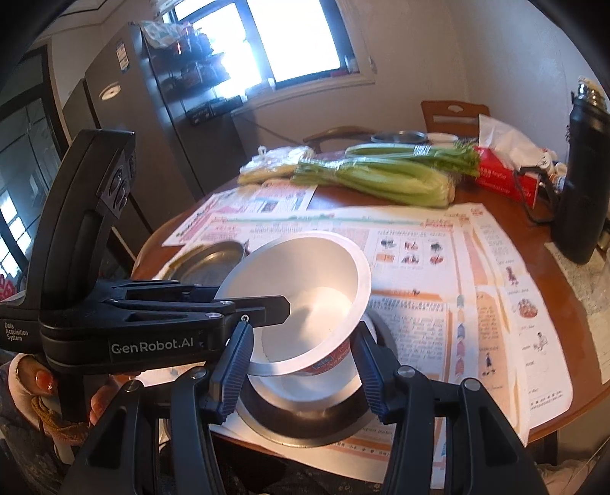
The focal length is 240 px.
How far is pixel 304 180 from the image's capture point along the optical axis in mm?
560

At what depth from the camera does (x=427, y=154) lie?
382 millimetres

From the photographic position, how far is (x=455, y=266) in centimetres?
25.6

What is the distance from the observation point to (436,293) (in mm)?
237

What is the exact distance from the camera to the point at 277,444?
0.163 metres

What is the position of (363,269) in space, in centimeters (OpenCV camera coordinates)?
(3.5, 0.2, 13.1)

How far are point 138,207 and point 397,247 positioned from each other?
4.585ft

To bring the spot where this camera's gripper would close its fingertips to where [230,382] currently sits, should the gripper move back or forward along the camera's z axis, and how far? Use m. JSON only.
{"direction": "back", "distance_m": 0.051}

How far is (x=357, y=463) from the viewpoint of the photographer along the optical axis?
136 millimetres

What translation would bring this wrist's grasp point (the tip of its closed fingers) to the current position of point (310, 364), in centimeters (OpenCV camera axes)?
(0.3, 0.9, -2.7)

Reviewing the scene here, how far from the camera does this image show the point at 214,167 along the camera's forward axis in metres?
1.132

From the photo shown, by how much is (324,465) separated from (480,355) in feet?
0.578

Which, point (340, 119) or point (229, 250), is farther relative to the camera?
point (340, 119)

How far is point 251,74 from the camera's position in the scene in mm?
1116

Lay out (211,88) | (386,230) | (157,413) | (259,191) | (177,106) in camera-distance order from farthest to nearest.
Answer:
(211,88)
(177,106)
(259,191)
(386,230)
(157,413)

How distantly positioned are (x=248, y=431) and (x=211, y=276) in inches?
8.92

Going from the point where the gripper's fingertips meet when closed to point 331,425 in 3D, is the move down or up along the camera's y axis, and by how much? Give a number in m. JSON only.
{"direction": "down", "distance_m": 0.076}

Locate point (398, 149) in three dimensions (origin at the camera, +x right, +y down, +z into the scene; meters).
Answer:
(0.217, -0.266, 0.449)

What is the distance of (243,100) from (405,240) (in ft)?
4.728

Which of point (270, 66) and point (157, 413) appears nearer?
point (157, 413)

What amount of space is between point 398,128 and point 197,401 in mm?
1529

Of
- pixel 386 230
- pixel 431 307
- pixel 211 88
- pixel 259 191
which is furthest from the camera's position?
pixel 211 88

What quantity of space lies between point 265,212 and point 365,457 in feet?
1.543

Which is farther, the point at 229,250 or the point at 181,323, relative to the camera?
the point at 229,250

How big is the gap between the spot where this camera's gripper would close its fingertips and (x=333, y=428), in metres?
0.080

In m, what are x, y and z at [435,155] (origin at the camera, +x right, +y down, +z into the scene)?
(0.260, -0.216, 0.366)

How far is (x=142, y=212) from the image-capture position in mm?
1125
